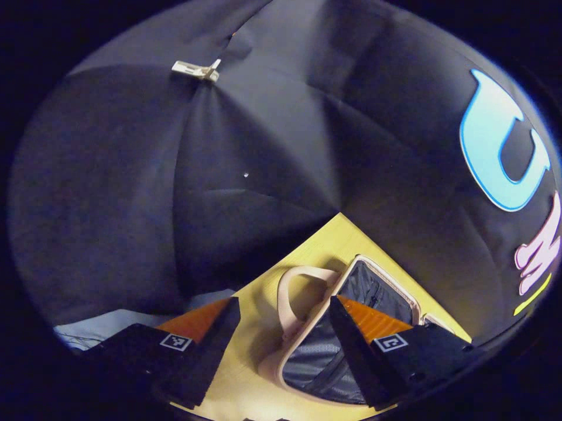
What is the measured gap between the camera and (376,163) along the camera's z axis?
0.349m

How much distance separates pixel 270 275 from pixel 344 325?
208 millimetres

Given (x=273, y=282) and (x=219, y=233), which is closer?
(x=273, y=282)

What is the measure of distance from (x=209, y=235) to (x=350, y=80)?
52.7 centimetres

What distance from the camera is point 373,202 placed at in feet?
1.317

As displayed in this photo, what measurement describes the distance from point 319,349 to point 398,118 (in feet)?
1.484

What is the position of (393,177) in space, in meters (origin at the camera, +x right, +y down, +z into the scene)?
(0.237, -0.080, 0.338)

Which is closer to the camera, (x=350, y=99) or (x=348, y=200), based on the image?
(x=350, y=99)

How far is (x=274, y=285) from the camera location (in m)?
0.285

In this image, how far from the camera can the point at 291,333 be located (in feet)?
0.605

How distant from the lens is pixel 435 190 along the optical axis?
0.936 ft

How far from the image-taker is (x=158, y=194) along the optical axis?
0.329 meters

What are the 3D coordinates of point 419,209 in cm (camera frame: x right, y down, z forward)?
(30.0, -0.4, 32.7)

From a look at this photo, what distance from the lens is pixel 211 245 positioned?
0.463 meters

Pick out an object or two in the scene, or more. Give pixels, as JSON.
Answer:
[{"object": "handle", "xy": [286, 299]}]

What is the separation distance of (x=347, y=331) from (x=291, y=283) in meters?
0.206

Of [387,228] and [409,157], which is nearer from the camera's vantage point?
[409,157]

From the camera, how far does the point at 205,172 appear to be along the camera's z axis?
0.359 meters
